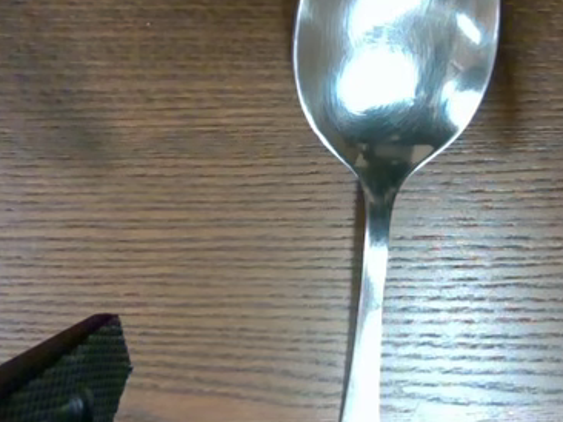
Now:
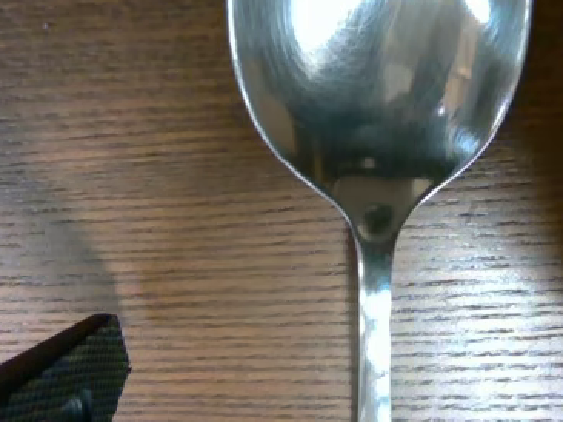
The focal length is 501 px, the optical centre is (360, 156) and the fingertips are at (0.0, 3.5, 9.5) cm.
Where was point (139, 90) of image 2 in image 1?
[212, 75]
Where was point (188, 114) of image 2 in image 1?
[246, 95]
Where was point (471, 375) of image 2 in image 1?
[443, 316]
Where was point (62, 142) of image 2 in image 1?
[146, 112]
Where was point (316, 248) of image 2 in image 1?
[331, 205]
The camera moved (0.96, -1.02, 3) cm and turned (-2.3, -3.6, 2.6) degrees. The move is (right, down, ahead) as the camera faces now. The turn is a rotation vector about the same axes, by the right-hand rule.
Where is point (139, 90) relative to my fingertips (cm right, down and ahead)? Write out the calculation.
Match in image 1: (212, 75)
Lens distortion: small
With the camera's turn undone = (212, 75) rotated by (2.3, 3.6, -2.6) degrees = (241, 62)
Shift in x = 241 − 139 = 102 px
Pixels from centre = 241 − 360 = -119 px
Depth = (focal length × move right − pixels from centre × move ahead) ÷ shift = (501 × 0.96 − (-119) × 3) ÷ 102 = (480.96 − (-357)) ÷ 102 = 837.96 ÷ 102 = 8.2 cm
Right of the camera = (x − centre x) × depth ÷ focal length = (139 − 360) × 8.2 ÷ 501 = -3.6 cm
Down from the camera = (y − centre y) × depth ÷ focal length = (90 − 156) × 8.2 ÷ 501 = -1.1 cm
Offset = (right, down, depth) − fingertips = (-3.6, -1.1, 8.2) − (0.0, 3.5, 9.5) = (-3.6, -4.6, -1.3) cm
If I closed now, would that point be between the fingertips? no
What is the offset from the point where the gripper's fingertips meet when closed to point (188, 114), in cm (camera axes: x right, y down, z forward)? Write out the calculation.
Match in image 1: (246, 95)
Lens distortion: small
With the camera's turn undone = (246, 95) rotated by (2.3, 3.6, -2.6) degrees = (275, 80)
Shift in x = 275 − 188 = 87 px
Pixels from centre = 275 − 360 = -85 px
Depth = (focal length × move right − pixels from centre × move ahead) ÷ shift = (501 × 0.96 − (-85) × 3) ÷ 87 = (480.96 − (-255)) ÷ 87 = 735.96 ÷ 87 = 8.5 cm
Right of the camera = (x − centre x) × depth ÷ focal length = (188 − 360) × 8.5 ÷ 501 = -2.9 cm
Down from the camera = (y − centre y) × depth ÷ focal length = (114 − 156) × 8.5 ÷ 501 = -0.7 cm
Offset = (right, down, depth) − fingertips = (-2.9, -0.7, 8.5) − (0.0, 3.5, 9.5) = (-2.9, -4.2, -1.0) cm
If I closed now, would that point be between the fingertips? no
